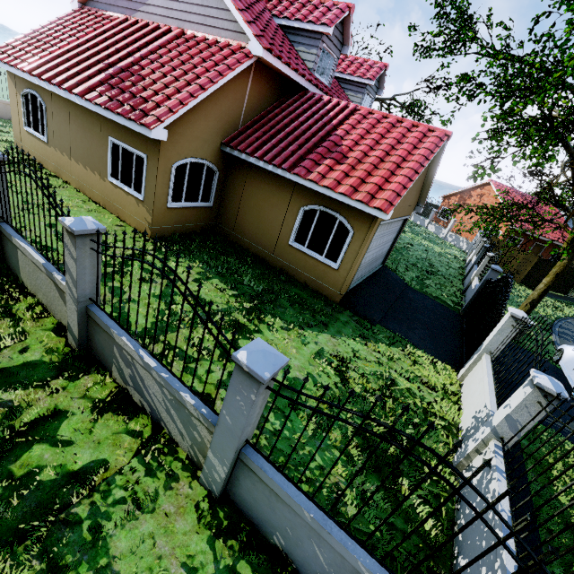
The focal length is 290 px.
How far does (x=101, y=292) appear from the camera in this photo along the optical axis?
21.4 ft

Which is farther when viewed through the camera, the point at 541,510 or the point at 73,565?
the point at 541,510

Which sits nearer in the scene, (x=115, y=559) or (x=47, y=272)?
(x=115, y=559)

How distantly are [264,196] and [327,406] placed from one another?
7407 mm

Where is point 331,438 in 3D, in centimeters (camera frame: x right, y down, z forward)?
(79, 269, 511)

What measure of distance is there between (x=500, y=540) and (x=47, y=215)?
11.8 metres

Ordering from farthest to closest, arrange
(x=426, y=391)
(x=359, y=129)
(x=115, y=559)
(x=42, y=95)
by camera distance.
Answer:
(x=42, y=95), (x=359, y=129), (x=426, y=391), (x=115, y=559)

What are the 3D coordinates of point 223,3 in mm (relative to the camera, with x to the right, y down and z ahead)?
(-2060, -9249, 9352)

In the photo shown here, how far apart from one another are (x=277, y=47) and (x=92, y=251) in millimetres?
9712

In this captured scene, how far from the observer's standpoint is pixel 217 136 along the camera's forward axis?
975 cm

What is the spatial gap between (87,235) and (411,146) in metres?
9.17

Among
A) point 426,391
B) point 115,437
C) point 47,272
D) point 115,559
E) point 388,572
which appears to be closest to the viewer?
point 388,572

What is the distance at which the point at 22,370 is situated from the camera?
442 cm

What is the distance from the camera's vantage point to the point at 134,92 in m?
8.42

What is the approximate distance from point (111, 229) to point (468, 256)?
26559 mm

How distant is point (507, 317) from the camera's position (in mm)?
7297

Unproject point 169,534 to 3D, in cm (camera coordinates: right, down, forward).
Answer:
(-137, 286, 333)

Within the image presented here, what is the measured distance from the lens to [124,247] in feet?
12.3

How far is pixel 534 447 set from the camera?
6852 mm

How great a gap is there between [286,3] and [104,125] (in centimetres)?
947

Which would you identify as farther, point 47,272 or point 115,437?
point 47,272

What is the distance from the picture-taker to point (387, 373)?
7.30 meters

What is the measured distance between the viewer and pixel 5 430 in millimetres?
3637
